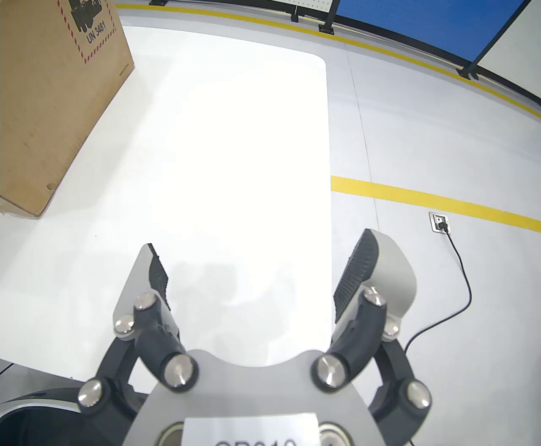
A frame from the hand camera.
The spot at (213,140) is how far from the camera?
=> 297mm
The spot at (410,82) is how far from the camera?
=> 1636mm
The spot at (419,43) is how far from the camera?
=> 1786mm
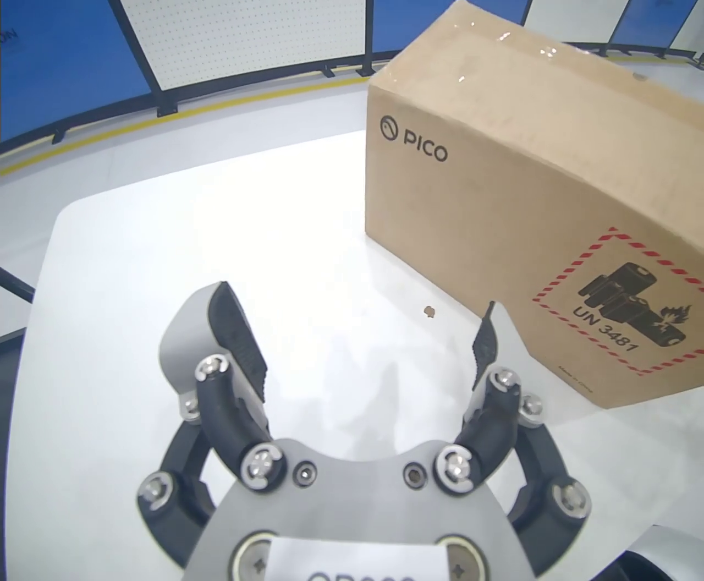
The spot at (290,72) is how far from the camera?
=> 1897mm
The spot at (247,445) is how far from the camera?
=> 66mm
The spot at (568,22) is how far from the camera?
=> 2217mm
